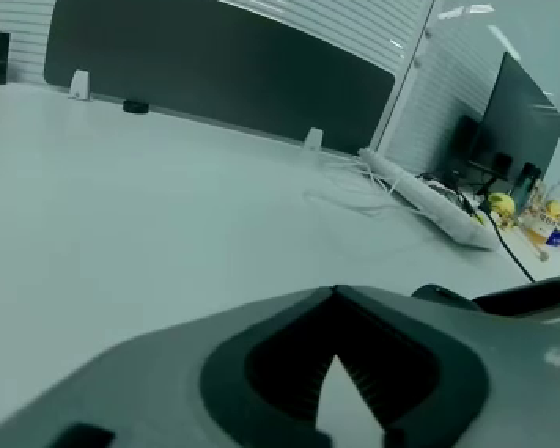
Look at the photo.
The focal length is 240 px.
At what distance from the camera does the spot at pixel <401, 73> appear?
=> approx. 48cm
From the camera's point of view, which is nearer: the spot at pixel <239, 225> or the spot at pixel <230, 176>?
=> the spot at pixel <239, 225>
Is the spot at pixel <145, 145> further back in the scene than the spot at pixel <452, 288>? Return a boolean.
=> true
